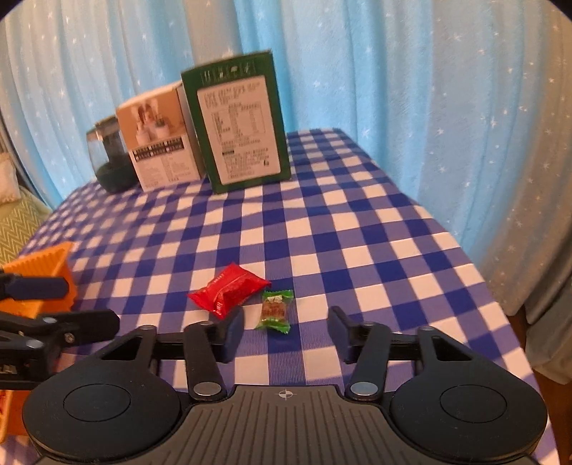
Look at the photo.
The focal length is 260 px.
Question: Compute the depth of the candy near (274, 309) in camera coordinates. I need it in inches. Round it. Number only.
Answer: 9

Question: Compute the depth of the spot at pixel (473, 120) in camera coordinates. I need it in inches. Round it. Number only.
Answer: 20

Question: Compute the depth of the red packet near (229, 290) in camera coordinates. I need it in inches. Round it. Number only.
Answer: 9

